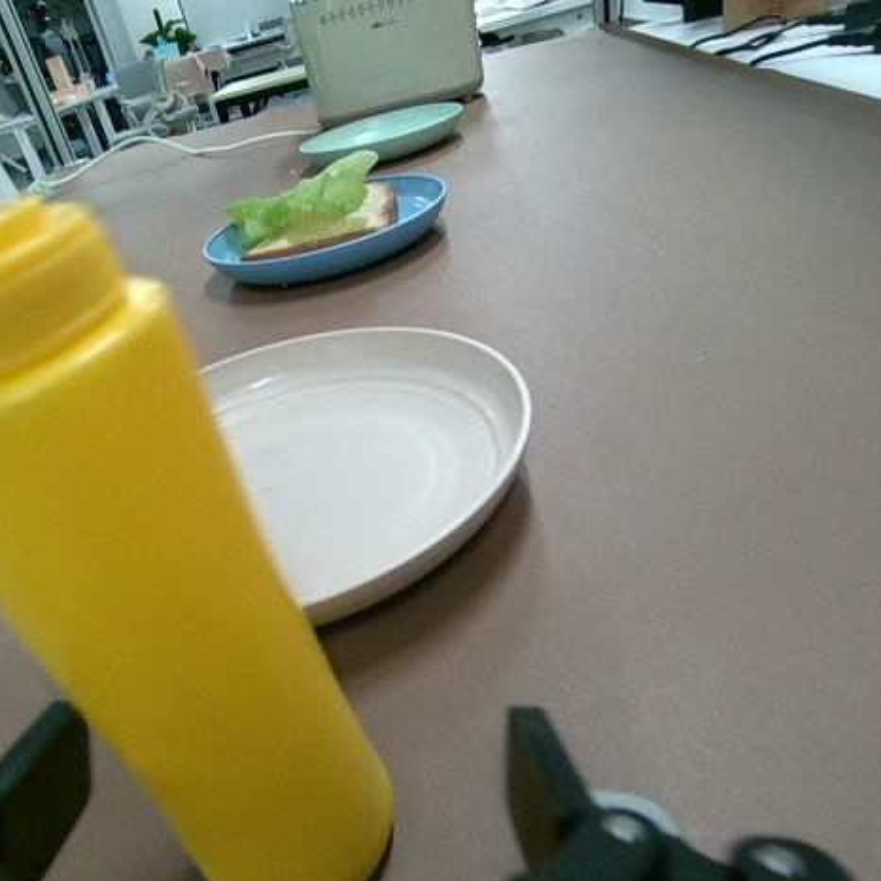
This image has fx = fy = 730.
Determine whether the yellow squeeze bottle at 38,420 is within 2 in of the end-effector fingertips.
no
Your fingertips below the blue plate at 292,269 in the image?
yes
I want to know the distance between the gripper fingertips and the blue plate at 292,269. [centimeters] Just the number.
39.4
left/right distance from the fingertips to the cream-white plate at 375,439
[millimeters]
right by 22
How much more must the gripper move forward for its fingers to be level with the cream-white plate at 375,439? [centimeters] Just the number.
15.0
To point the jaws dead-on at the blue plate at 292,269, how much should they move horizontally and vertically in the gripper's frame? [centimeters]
left by 2.8 and up by 14.9
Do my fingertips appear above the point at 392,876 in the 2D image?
yes
